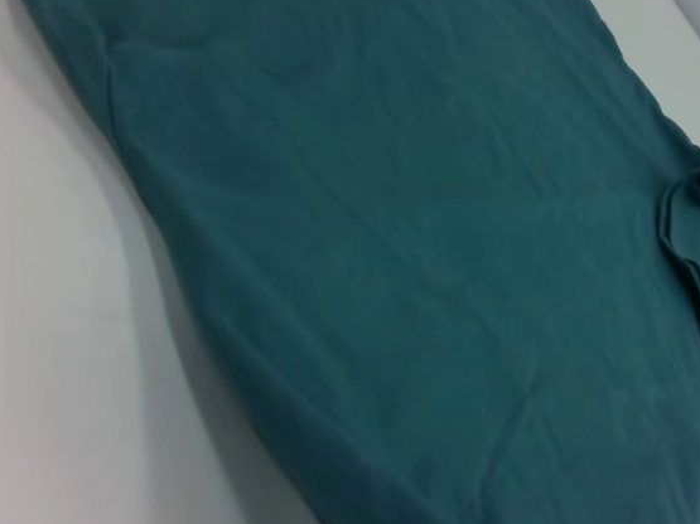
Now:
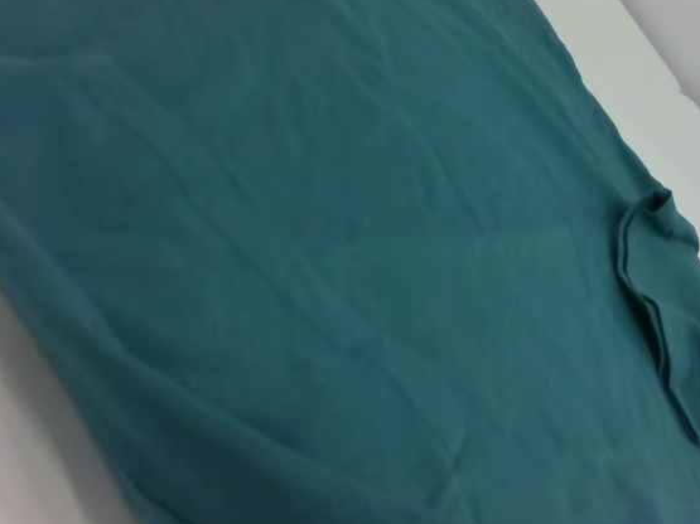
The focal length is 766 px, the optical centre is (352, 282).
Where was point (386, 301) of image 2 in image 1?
[467, 255]
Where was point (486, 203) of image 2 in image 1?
[544, 172]
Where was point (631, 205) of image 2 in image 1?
[674, 179]
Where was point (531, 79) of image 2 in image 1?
[578, 59]
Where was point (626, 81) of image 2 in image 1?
[664, 59]
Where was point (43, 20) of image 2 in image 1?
[182, 16]
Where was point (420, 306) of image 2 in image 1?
[495, 260]
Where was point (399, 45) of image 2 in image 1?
[461, 30]
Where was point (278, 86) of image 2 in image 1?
[365, 69]
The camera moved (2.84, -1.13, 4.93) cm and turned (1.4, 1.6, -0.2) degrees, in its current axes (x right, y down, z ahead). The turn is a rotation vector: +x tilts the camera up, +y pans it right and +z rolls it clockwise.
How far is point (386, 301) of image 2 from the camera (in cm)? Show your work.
Same point in image 1: (467, 255)
Lens distortion: small
Corrected for the turn = (467, 255) rotated by (-1.4, -1.6, 0.2) degrees = (445, 274)
Parallax in x = 445 - 386 = 59 px
Pixels from centre = 445 - 352 = 93 px
Depth = (focal length * move right - pixels from centre * move ahead) / parallax = (766 * 2.84 - 93 * 4.93) / 59 = (2175.44 - 458.49) / 59 = 1716.95 / 59 = 29.1 cm
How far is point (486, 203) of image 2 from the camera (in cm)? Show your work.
Same point in image 1: (544, 172)
Lens distortion: small
Corrected for the turn = (544, 172) rotated by (-1.4, -1.6, 0.2) degrees = (521, 192)
Parallax in x = 521 - 486 = 35 px
Pixels from centre = 521 - 352 = 169 px
Depth = (focal length * move right - pixels from centre * move ahead) / parallax = (766 * 2.84 - 169 * 4.93) / 35 = (2175.44 - 833.17) / 35 = 1342.27 / 35 = 38.4 cm
